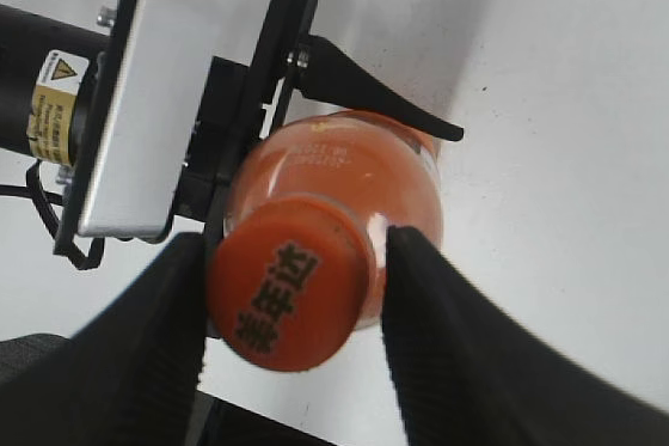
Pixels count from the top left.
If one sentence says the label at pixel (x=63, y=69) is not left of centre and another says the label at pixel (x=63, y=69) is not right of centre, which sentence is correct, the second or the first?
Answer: the second
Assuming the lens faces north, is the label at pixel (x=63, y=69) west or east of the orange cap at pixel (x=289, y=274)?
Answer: west
